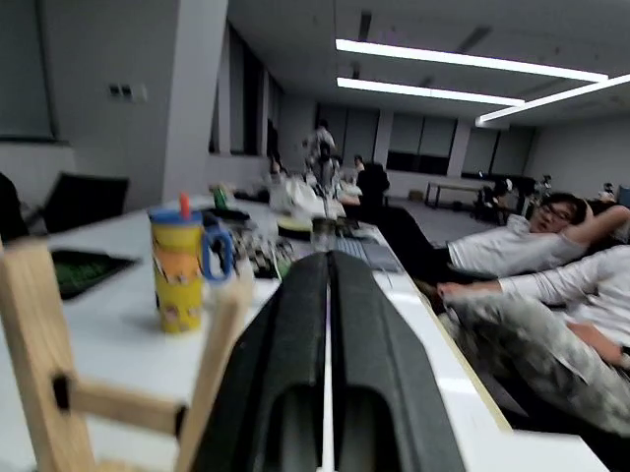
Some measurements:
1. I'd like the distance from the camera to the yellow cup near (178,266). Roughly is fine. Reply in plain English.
The yellow cup near (178,266) sits about 47 centimetres away.
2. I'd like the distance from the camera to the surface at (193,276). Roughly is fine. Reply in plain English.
The surface at (193,276) sits about 48 centimetres away.
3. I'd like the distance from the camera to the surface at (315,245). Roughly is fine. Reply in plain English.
The surface at (315,245) sits about 96 centimetres away.
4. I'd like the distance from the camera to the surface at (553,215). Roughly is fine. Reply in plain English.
The surface at (553,215) sits about 127 centimetres away.
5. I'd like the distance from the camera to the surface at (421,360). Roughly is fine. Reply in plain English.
The surface at (421,360) sits about 6 centimetres away.
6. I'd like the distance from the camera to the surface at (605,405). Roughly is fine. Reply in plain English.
The surface at (605,405) sits about 65 centimetres away.
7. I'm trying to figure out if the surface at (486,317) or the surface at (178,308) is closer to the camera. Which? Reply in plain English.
The surface at (178,308) sits closer.
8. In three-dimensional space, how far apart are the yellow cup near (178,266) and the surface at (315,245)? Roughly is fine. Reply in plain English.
Approximately 54 centimetres.
